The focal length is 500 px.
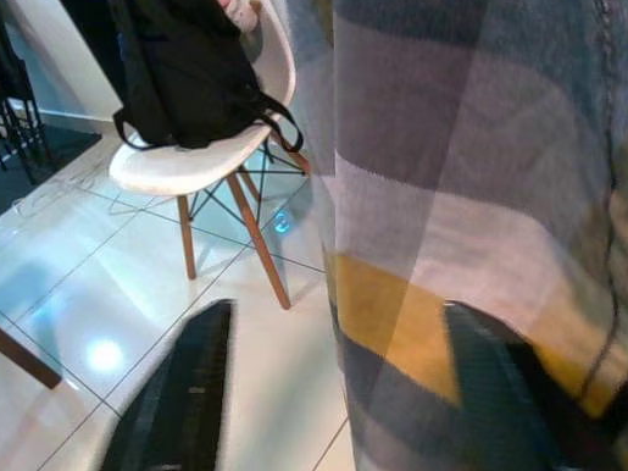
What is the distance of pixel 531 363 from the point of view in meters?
0.086

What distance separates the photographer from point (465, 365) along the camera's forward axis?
0.315 ft

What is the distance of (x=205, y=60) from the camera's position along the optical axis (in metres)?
0.952

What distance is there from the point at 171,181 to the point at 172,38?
27.0cm

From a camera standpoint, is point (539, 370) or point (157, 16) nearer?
point (539, 370)

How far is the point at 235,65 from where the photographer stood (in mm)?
979

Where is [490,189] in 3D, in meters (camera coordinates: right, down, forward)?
(0.039, -0.010, 0.109)

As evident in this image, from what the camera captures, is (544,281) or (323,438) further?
(323,438)

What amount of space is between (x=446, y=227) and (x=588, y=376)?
0.045 m

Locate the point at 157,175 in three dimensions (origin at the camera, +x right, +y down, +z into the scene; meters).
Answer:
(-0.323, -0.125, 1.007)

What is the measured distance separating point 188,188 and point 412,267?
2.801ft

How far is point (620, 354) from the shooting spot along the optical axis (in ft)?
0.350

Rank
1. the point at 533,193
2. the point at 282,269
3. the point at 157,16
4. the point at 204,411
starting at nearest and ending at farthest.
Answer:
the point at 204,411 → the point at 533,193 → the point at 157,16 → the point at 282,269

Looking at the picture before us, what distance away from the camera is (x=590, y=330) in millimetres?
108

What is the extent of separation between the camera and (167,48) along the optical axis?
3.092ft

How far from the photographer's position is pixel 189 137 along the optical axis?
1.022 m

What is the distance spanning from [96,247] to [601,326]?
1604mm

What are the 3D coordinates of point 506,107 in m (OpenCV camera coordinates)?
(0.038, -0.025, 0.099)

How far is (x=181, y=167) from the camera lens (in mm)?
999

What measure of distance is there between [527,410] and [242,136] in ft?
3.190

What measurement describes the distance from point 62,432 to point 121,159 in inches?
24.92

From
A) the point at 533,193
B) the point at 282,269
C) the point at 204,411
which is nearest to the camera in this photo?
the point at 204,411

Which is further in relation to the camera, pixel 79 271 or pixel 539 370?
pixel 79 271
